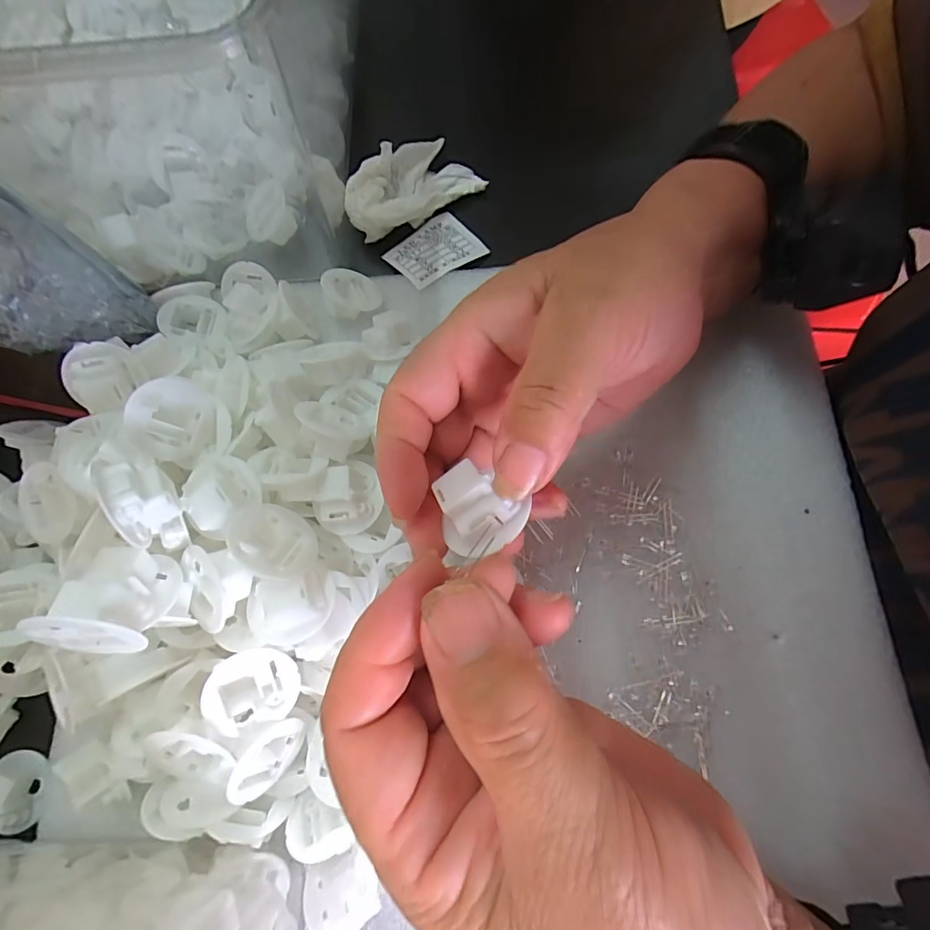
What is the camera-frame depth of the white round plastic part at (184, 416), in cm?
19.6
